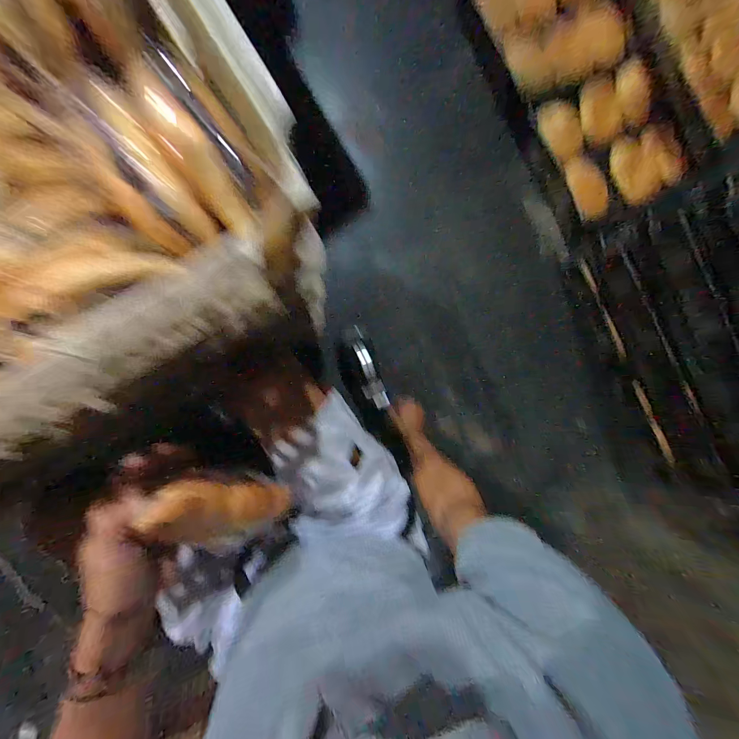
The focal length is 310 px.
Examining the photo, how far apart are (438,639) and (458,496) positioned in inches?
9.80

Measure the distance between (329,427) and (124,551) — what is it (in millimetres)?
226

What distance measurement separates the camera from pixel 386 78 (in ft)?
1.936

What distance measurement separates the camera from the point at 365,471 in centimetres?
43.7

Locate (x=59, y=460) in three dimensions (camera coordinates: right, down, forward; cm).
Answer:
(-26.1, 7.6, 26.4)

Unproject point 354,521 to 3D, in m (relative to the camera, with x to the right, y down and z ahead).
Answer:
(-0.021, 0.211, 0.435)

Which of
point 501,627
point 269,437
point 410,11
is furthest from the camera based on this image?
point 410,11

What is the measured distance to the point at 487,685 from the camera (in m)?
0.194

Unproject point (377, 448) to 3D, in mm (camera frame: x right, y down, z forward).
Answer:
(12, 123, 486)

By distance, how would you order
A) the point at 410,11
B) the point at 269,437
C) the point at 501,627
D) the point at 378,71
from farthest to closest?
the point at 378,71 → the point at 410,11 → the point at 269,437 → the point at 501,627

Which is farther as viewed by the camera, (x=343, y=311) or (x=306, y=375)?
(x=343, y=311)

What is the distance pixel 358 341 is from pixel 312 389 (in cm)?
35.3

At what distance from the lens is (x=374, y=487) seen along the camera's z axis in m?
0.444

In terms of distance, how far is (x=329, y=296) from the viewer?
71.8cm

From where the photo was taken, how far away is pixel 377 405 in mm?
748

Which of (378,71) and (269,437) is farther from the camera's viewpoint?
(378,71)

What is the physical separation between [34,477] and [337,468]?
0.281m

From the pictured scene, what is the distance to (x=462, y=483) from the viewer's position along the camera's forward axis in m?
0.484

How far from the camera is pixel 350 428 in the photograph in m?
0.453

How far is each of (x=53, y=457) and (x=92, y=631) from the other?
0.450ft

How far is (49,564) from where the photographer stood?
9.95 inches

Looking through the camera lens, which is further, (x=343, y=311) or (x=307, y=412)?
(x=343, y=311)

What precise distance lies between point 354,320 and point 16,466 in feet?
1.885
